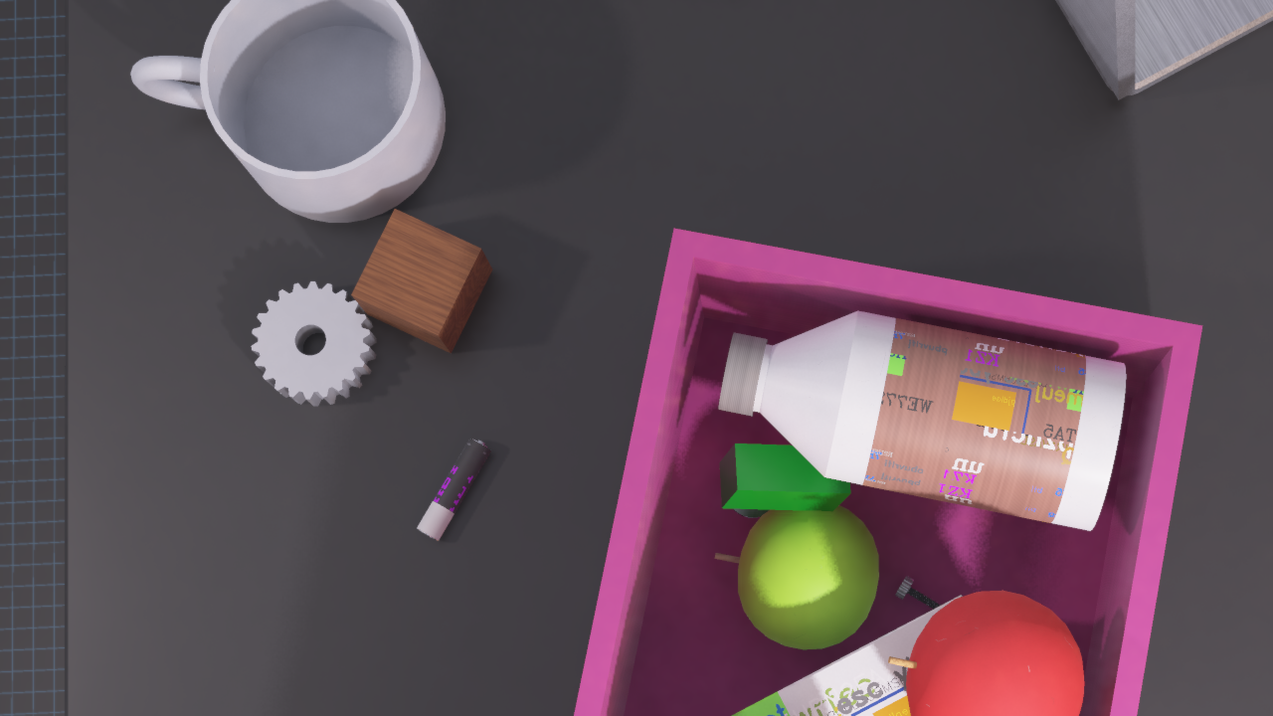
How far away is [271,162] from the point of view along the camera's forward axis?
1.112 meters

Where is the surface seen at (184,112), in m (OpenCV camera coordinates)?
(-0.196, -0.106, 1.122)

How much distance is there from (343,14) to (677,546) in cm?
26.8

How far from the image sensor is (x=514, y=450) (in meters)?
1.087

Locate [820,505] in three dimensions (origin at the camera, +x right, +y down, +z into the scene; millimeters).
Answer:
(72, 58, 1016)

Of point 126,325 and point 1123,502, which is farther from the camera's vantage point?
point 126,325

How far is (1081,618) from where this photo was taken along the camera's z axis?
105.7 centimetres

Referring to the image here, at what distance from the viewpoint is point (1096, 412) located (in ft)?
3.106

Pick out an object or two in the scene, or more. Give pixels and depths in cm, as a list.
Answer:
- battery (454,488): 107.5 cm
- block (423,280): 106.1 cm

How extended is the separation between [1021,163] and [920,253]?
58 mm

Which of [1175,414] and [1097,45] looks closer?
[1175,414]

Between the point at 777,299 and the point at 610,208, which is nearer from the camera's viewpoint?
the point at 777,299

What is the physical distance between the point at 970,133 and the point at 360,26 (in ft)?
0.875

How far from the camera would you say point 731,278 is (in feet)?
3.282

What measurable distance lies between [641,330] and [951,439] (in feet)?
0.616

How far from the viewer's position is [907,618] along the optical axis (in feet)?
3.482

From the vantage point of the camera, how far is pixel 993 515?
106.7cm

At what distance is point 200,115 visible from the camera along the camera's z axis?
1122 millimetres
